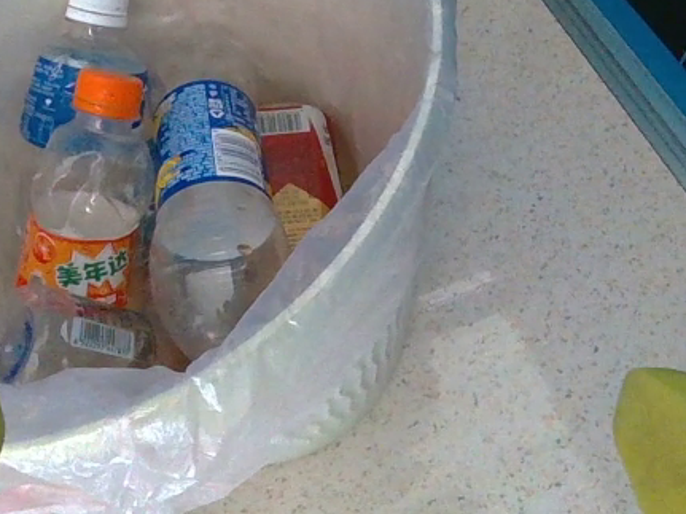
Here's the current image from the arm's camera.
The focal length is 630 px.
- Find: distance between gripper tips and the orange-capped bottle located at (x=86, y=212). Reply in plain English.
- The gap is 8.3 in.
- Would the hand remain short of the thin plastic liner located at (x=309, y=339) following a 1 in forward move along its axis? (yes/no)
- yes
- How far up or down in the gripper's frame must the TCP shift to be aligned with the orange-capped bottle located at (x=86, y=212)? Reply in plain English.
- The gripper's vertical error to the orange-capped bottle located at (x=86, y=212), expressed in its own frame, is 2.7 in down.
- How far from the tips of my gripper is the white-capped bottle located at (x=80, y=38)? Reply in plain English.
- Something like 11.1 in.
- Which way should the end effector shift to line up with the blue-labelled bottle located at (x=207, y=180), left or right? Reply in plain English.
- The answer is left.
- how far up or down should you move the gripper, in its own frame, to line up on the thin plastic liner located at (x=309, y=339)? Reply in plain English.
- In the gripper's own frame, the vertical correction needed to align with the thin plastic liner located at (x=309, y=339) is 1.3 in down.
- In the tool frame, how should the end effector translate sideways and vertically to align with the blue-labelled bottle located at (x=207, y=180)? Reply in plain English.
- It's 1.7 in to the left and 2.2 in down in the gripper's frame.
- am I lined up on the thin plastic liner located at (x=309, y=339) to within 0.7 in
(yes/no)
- no
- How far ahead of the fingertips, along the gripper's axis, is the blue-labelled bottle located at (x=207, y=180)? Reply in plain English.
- 7.1 in along the approach axis.
